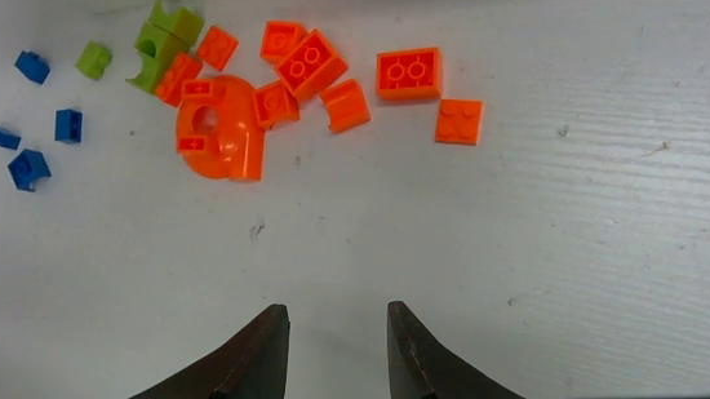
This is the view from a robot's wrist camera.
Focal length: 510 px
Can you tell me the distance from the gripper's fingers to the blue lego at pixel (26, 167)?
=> roughly 8.2 inches
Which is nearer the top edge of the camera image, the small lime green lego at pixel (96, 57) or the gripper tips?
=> the small lime green lego at pixel (96, 57)
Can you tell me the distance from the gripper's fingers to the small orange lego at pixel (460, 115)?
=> roughly 3.6 inches
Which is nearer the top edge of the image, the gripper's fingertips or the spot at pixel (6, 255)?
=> the spot at pixel (6, 255)
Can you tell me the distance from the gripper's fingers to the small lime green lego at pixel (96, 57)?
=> roughly 7.7 inches
